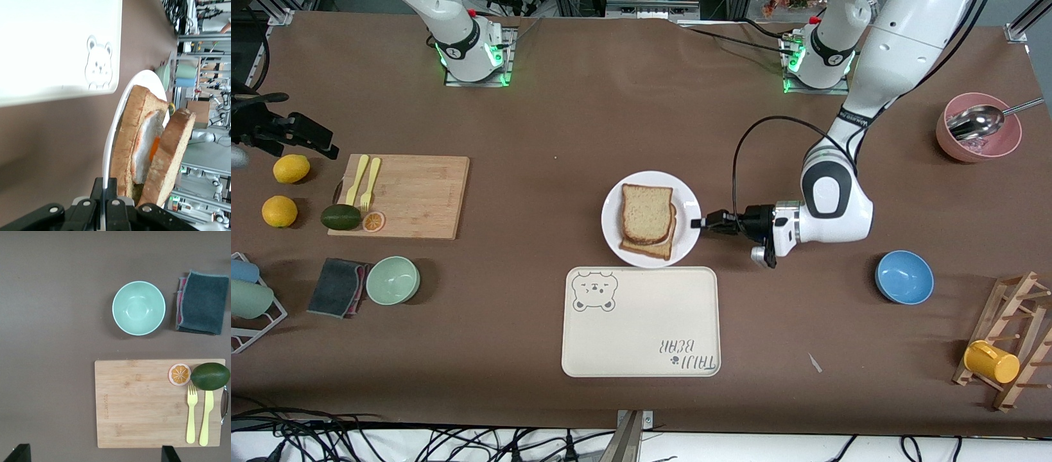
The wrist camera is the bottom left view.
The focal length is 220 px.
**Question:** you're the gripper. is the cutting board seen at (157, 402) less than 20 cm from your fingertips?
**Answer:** no

